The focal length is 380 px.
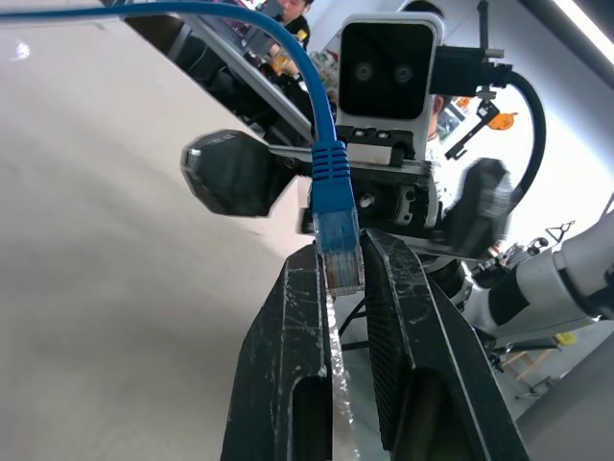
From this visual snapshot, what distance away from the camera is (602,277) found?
0.917 feet

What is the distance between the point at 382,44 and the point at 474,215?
78 millimetres

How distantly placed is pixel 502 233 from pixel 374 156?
0.06 m

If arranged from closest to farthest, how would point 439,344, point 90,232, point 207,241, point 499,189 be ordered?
point 439,344
point 499,189
point 90,232
point 207,241

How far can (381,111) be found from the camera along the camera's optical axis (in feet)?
0.56

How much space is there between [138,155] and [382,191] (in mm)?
245

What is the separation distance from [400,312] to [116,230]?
8.85 inches

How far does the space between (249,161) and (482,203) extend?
8.7 cm

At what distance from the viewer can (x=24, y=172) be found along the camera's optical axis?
0.22 metres

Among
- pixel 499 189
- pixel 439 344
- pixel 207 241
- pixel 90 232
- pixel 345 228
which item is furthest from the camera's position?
pixel 207 241

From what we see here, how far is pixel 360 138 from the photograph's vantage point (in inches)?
6.16

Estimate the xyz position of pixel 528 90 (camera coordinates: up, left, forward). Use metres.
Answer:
(0.069, -0.108, 0.182)

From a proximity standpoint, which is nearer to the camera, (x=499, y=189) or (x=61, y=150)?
(x=499, y=189)

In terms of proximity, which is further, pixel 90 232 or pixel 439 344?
pixel 90 232

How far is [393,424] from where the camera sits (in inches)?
2.56

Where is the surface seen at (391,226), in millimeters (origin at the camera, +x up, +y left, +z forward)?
(2, -35, 155)

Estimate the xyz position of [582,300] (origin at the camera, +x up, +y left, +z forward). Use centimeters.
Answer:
(-5.3, -21.2, 28.8)

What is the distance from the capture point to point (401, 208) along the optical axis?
15.5 centimetres

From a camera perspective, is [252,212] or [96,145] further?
[96,145]

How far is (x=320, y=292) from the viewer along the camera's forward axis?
0.07 m

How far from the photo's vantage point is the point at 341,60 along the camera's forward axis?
0.16 m

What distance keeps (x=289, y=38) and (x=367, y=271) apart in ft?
0.30

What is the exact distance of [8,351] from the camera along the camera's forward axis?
149mm
